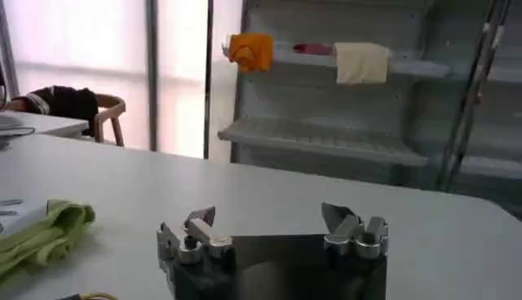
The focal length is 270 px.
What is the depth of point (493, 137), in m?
1.311
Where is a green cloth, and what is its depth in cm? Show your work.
Pixel: (41, 244)
Opposite edges: (30, 225), (56, 259)
Size in pixels = sqrt((56 - 30)^2 + (259 - 225)^2) = 43 px
True size: about 5.2 cm
Distance from the camera = focal length * true size / size in pixels = 270 * 5.2 / 43 = 32.7 cm
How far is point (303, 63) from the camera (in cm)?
111.7
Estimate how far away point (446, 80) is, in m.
1.230
